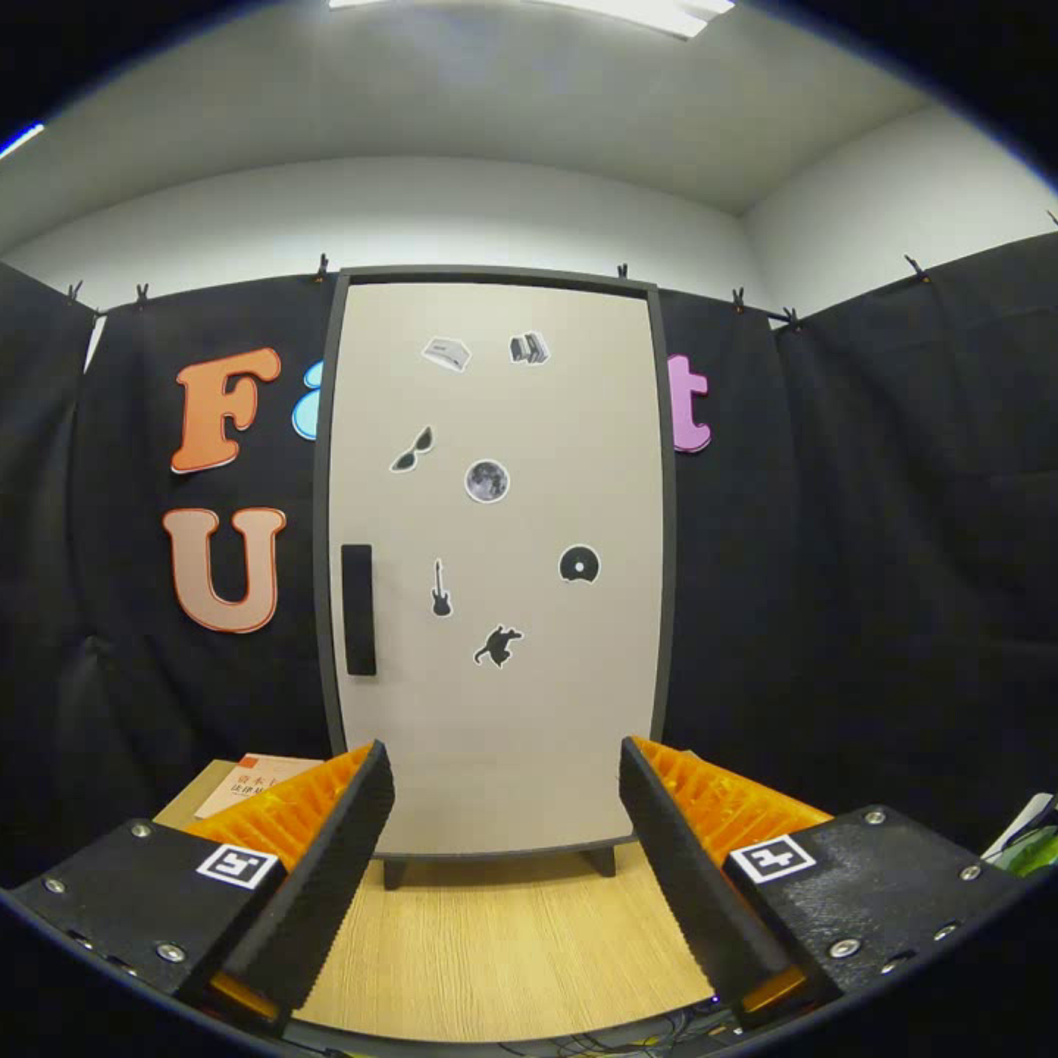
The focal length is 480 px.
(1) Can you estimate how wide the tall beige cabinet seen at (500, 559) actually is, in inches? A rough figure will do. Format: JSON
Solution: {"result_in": 14}
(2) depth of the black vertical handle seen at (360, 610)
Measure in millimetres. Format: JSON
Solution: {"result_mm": 439}
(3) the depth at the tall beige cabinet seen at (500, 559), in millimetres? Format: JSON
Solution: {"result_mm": 460}
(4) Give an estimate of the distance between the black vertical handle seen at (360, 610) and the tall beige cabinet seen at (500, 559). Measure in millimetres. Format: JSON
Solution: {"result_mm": 145}
